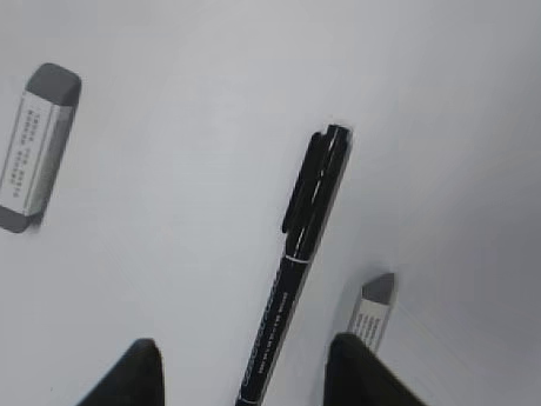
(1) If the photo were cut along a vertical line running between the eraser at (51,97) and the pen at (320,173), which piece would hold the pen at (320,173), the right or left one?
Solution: right
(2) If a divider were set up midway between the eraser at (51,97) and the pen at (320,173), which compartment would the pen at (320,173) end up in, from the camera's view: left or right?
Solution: right
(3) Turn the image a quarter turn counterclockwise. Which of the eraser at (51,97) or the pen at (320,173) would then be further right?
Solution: the pen
